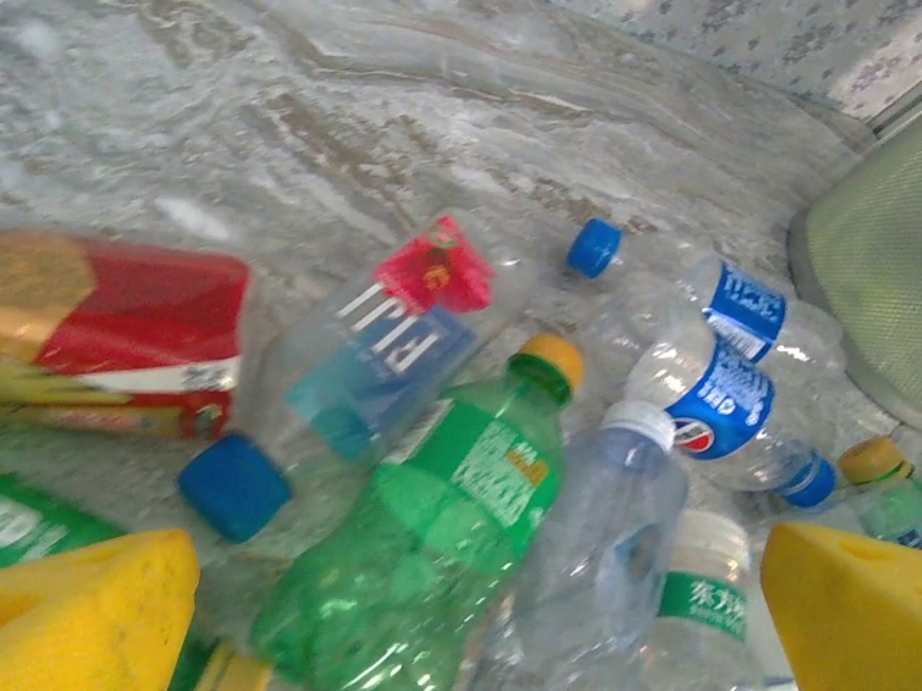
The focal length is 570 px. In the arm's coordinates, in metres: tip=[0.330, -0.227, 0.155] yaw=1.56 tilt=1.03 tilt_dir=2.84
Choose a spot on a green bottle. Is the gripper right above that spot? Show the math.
Green bottle: pixel (418, 562)
Going straight down, the gripper lands at: (342, 604)
Gap right in the image ≈ 0.020 m
Gap up in the image ≈ 0.012 m
Image right, in the arm's axes = (cos(yaw), sin(yaw)) = (cos(1.56), sin(1.56)) = (0.011, 1.000)
Image up, in the arm's axes = (-sin(yaw), cos(yaw)) = (-1.000, 0.011)
Move = gap right * image right + gap up * image up = 0.020 * (0.011, 1.000) + 0.012 * (-1.000, 0.011) = (-0.012, 0.020) m
Goal = tip + move = (0.330, -0.227) + (-0.012, 0.020) = (0.318, -0.207) m
Distance to move = sqrt((-0.012)^2 + 0.020^2) = 0.023 m
Lined up (within 0.02 m)? 0.023 >= 0.02, so no
